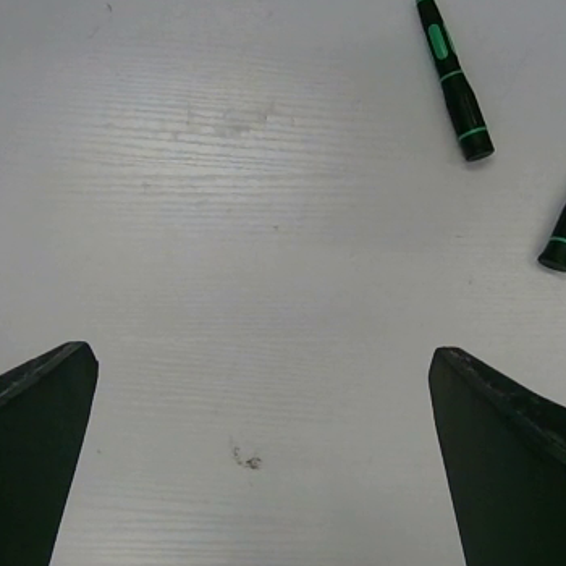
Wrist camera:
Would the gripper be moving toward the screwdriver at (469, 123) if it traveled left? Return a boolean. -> False
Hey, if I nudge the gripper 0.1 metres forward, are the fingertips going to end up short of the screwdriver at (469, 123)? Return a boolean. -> True
